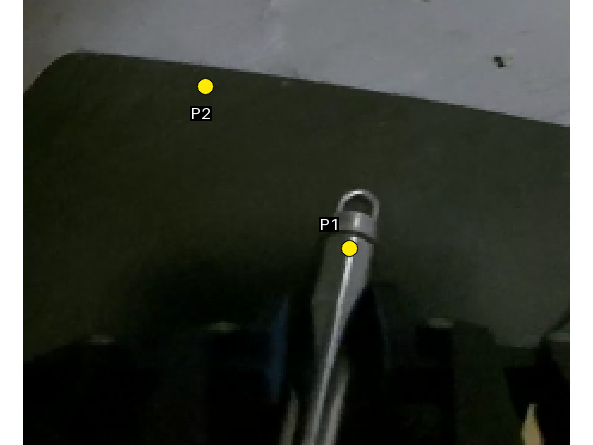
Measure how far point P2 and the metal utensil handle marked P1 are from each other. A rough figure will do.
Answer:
~15 centimetres.
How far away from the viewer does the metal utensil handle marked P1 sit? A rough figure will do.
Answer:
~12 centimetres.
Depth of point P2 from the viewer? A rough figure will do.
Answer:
~24 centimetres.
